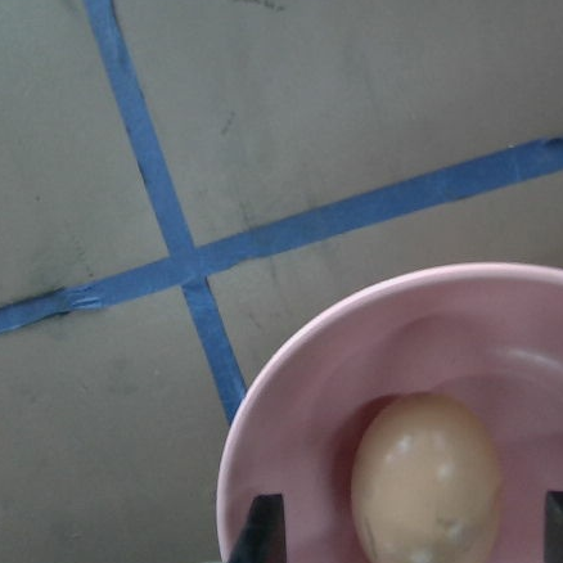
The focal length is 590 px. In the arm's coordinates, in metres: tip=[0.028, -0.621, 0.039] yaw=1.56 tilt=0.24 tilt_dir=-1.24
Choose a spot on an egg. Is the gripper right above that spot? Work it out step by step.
Egg: at (427, 477)
Going straight down, the gripper lands at: (411, 520)
Gap right in the picture ≈ 0.004 m
Gap up in the picture ≈ 0.012 m
Picture right, in the arm's axes = (cos(yaw), sin(yaw)) = (cos(1.56), sin(1.56)) = (0.011, 1.000)
Picture up, in the arm's axes = (-sin(yaw), cos(yaw)) = (-1.000, 0.011)
Move = gap right × picture right + gap up × picture up = 0.004 × (0.011, 1.000) + 0.012 × (-1.000, 0.011) = (-0.012, 0.004) m
Target = tip + move = (0.028, -0.621) + (-0.012, 0.004) = (0.016, -0.617) m
Length of the move = √((-0.012)² + 0.004²) = 0.013 m
Lined up (within 0.02 m)? 0.013 < 0.02, so yes
